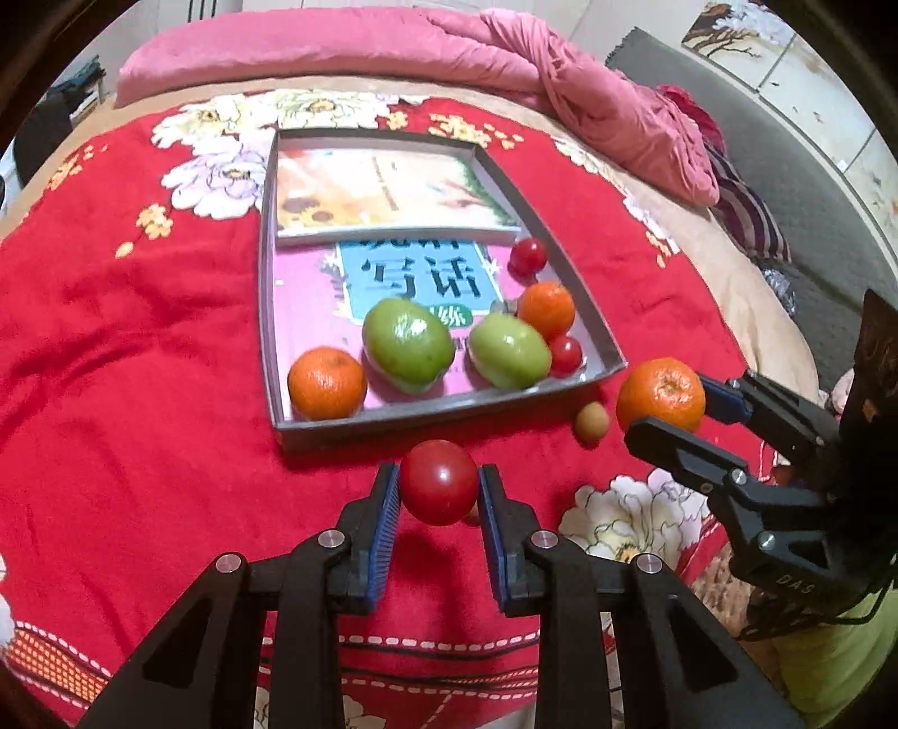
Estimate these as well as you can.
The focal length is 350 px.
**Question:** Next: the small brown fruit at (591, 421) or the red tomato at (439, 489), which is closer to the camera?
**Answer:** The nearer one is the red tomato.

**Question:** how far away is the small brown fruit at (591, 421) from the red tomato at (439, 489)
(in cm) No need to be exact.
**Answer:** Close to 15 cm.

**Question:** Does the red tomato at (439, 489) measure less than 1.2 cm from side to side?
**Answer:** no

